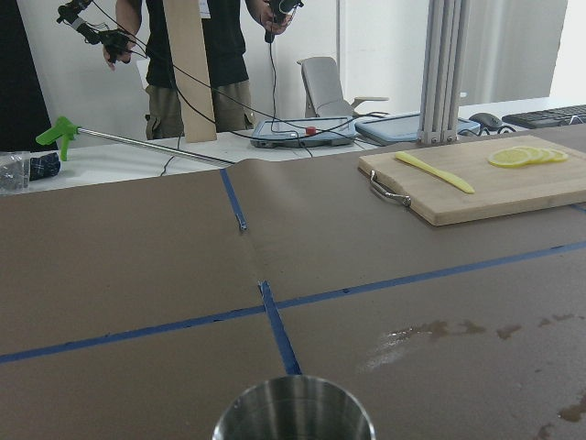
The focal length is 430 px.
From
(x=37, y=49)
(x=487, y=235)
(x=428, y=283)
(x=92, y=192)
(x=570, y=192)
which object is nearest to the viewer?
(x=428, y=283)

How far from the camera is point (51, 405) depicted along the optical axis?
289mm

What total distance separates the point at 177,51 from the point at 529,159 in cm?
94.4

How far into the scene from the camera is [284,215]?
542 millimetres

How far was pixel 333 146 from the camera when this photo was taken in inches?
46.02

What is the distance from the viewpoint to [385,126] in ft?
3.978

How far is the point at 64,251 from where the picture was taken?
19.11 inches

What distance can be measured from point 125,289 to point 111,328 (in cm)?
5.9

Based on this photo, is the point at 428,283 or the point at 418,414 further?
the point at 428,283

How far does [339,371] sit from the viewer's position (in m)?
0.303

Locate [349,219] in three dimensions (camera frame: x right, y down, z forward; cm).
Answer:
(6.8, -0.4, 52.1)

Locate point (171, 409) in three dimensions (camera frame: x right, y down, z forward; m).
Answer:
(-0.081, 0.124, 0.282)

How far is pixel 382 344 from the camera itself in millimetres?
326

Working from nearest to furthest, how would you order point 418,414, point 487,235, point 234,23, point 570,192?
1. point 418,414
2. point 487,235
3. point 570,192
4. point 234,23

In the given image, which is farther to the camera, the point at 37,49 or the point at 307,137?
the point at 37,49

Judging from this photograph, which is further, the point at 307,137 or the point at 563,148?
the point at 307,137

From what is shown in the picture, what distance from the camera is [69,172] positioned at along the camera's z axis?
1.077m

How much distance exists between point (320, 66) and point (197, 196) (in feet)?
5.965

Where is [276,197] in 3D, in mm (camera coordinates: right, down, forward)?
(-23, -35, 595)

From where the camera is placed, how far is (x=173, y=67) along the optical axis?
119.0 cm

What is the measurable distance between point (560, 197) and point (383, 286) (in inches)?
11.36

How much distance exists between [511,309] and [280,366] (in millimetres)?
199

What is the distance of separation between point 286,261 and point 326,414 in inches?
11.64
